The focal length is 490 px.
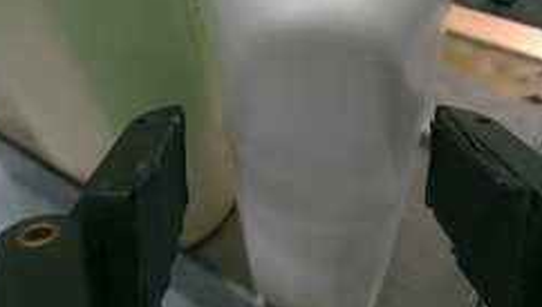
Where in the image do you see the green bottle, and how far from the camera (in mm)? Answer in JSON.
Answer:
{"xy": [61, 14], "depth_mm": 127}

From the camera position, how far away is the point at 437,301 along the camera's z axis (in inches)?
9.08

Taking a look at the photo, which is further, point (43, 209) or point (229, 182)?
point (43, 209)

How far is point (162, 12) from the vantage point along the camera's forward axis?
0.14 m

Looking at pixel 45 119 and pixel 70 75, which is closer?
pixel 70 75

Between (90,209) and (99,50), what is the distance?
3.18 inches

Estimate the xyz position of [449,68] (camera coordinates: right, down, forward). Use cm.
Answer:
(8.9, -4.3, 24.3)

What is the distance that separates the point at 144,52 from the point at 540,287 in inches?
4.74

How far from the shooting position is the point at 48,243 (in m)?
0.07

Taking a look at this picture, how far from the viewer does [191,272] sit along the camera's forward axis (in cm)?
18.8

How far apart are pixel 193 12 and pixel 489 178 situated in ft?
0.37

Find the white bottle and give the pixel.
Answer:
[330, 104]

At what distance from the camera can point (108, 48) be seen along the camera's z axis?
14.0 centimetres

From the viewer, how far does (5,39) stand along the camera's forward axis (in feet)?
0.44

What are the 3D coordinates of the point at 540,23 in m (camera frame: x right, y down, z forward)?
(0.688, -0.331, 1.218)

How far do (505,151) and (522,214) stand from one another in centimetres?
1.4

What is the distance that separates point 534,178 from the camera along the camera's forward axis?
0.07 meters

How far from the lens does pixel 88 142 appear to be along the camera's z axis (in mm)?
172

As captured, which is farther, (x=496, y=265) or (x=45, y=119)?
(x=45, y=119)
